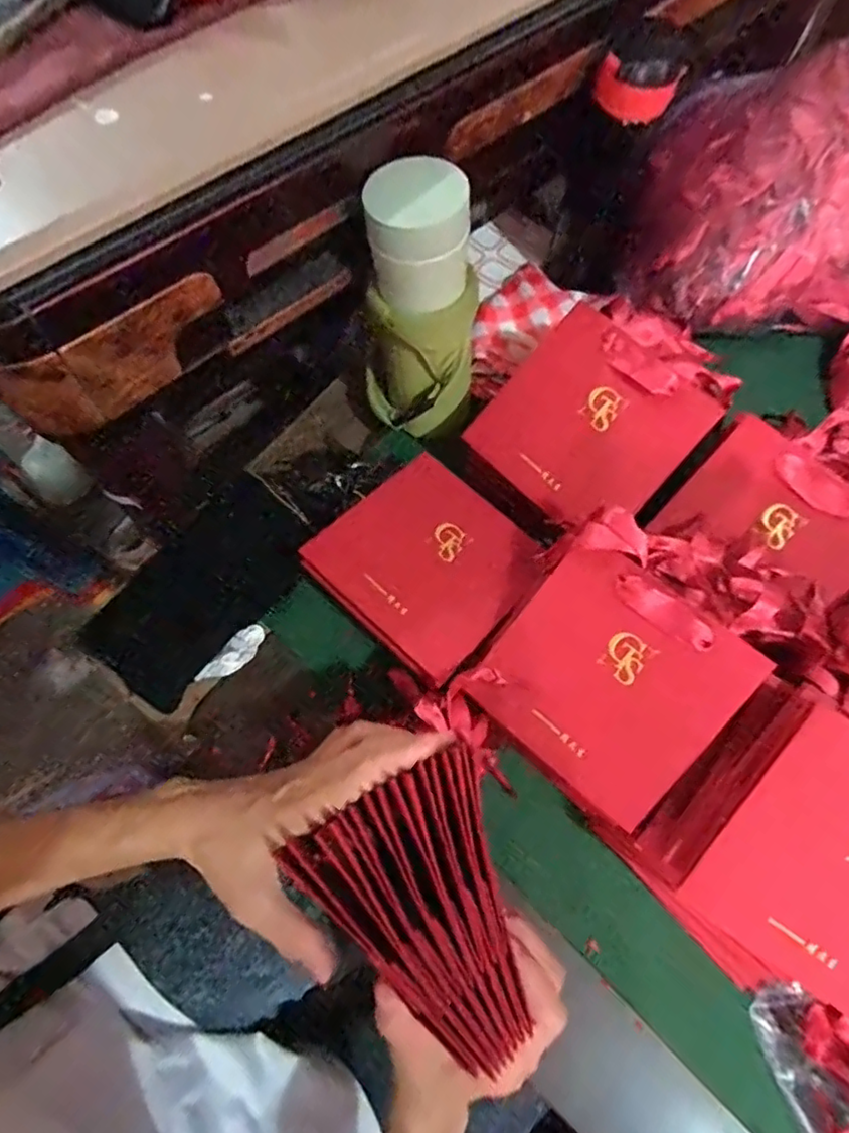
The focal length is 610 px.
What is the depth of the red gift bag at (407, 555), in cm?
45.4
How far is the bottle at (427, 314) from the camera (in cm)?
47.3
